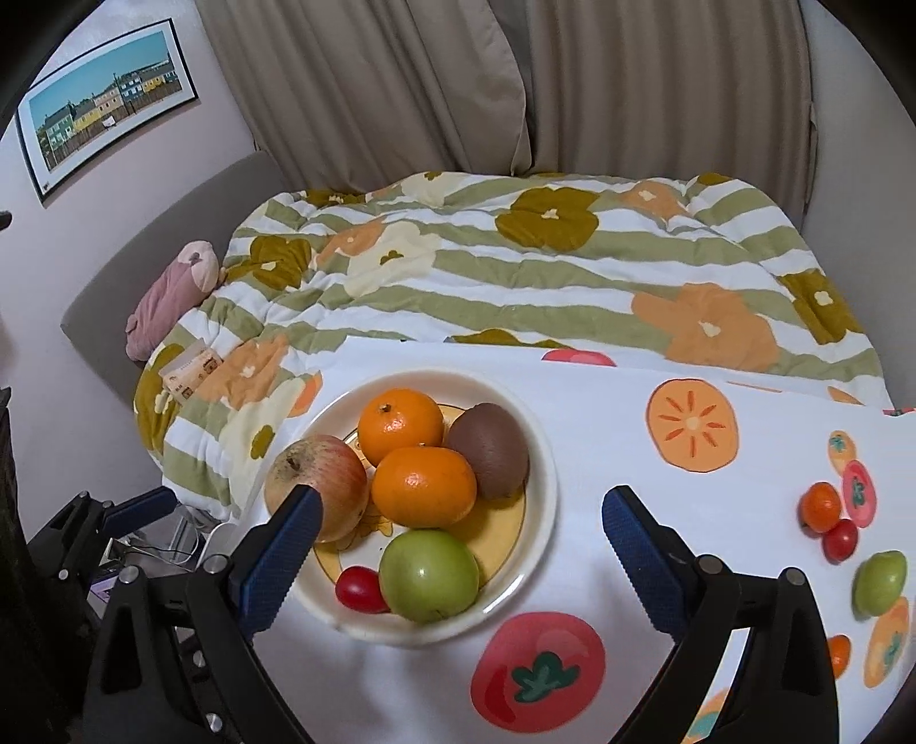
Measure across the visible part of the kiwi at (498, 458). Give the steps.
Real size ≈ 6.2 cm
Endpoints: (467, 410), (519, 492)
Size in pixels = √((519 − 467)² + (492 − 410)²) = 97 px
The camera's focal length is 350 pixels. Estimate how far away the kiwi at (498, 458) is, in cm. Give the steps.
Depth = focal length × real size ÷ size in pixels = 350 × 6.2 ÷ 97 = 22.4 cm
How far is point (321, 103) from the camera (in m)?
0.927
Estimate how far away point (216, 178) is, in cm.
90.1
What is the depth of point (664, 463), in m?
0.214
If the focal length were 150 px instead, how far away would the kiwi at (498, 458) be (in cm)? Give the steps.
Depth = focal length × real size ÷ size in pixels = 150 × 6.2 ÷ 97 = 9.6 cm
